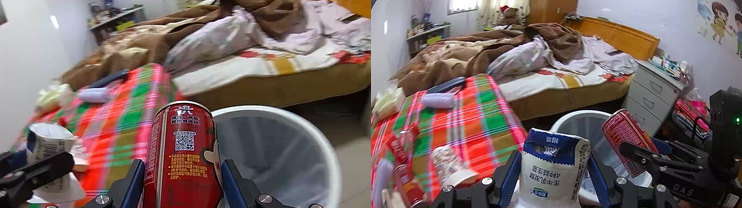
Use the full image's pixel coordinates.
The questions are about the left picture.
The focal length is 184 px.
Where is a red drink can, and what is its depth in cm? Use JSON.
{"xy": [184, 165], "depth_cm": 9.7}
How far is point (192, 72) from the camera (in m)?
0.687
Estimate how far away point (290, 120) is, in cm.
23.0
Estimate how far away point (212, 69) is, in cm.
66.2
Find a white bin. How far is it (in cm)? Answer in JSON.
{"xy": [290, 147], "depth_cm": 24.7}
